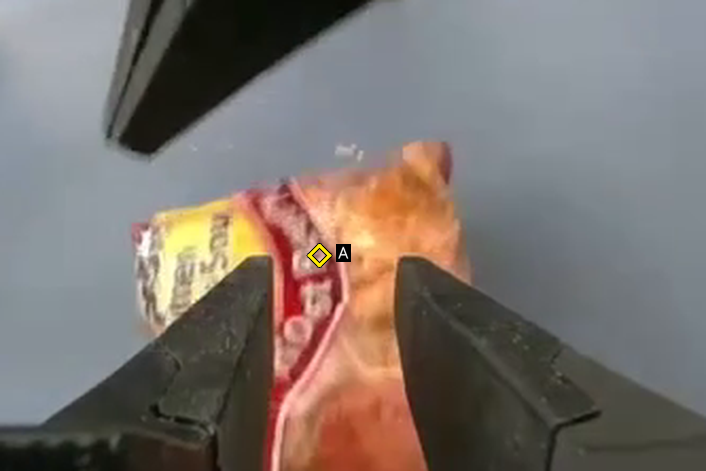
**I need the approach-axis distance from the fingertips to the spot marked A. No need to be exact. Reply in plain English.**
For the fingertips to be even with the spot marked A, the arm must advance 50 millimetres.

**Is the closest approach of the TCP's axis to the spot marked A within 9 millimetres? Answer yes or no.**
no

